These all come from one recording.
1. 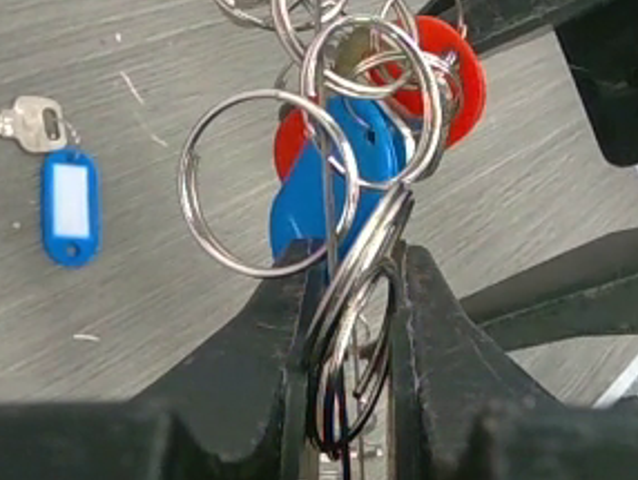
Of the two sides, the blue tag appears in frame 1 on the left.
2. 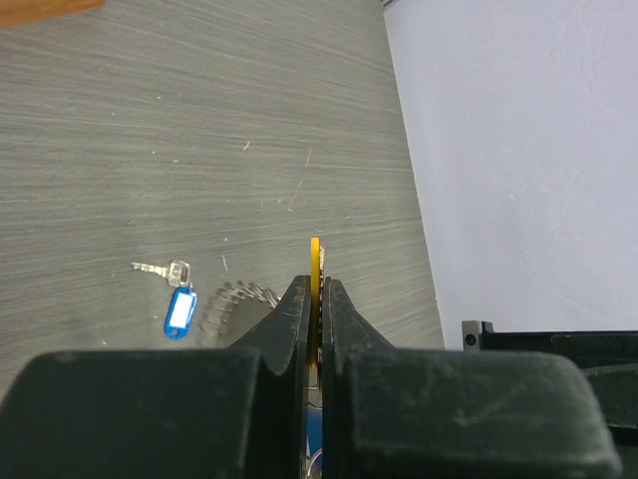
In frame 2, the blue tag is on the left.
